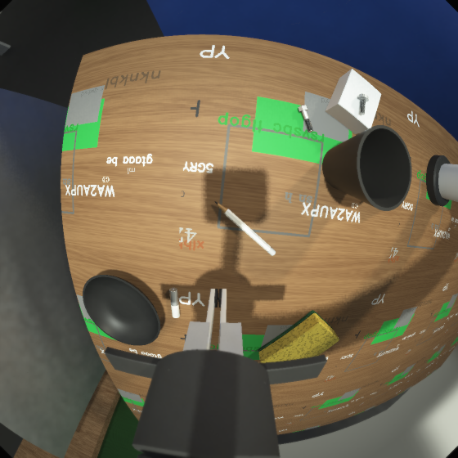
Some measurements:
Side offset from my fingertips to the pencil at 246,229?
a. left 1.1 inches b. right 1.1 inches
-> b
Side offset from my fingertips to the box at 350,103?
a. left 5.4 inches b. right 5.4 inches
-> b
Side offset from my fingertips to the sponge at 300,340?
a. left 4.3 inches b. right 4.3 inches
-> b
